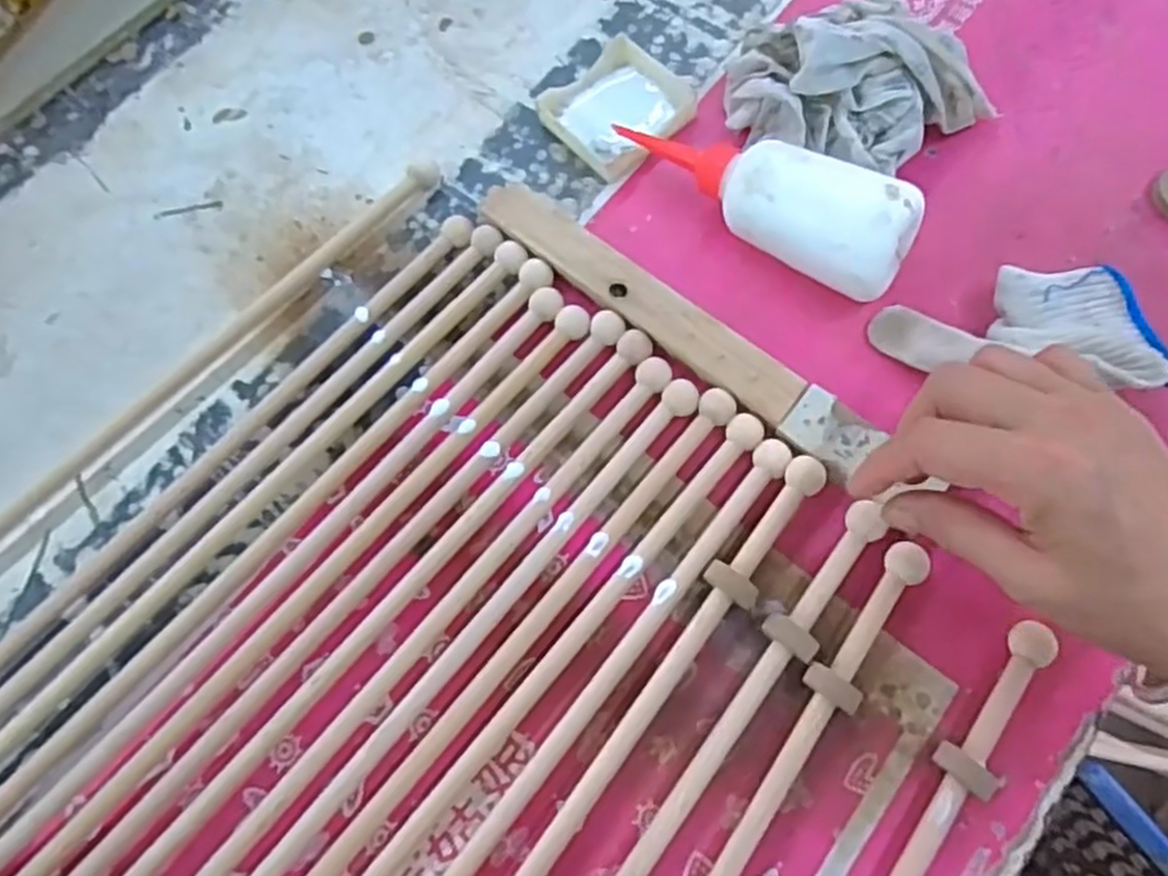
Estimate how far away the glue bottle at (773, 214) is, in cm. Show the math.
Endpoints: (612, 126), (899, 270)
Physical span: about 17.5 cm
Apparent span = sqrt((899 - 612)^2 + (270 - 126)^2) = 321 px
Focal length: about 800 px
Depth = focal length * physical span / apparent span = 800 * 17.5 / 321 = 43.6 cm
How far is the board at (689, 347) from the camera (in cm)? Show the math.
Endpoints: (495, 189), (865, 460)
Physical span: about 24.6 cm
Apparent span = sqrt((865 - 495)^2 + (460 - 189)^2) = 459 px
Depth = focal length * physical span / apparent span = 800 * 24.6 / 459 = 42.9 cm
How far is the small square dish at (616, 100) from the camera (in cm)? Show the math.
Endpoints: (570, 149), (667, 67)
Physical span: about 7.9 cm
Apparent span = sqrt((667 - 570)^2 + (149 - 67)^2) = 127 px
Depth = focal length * physical span / apparent span = 800 * 7.9 / 127 = 49.8 cm
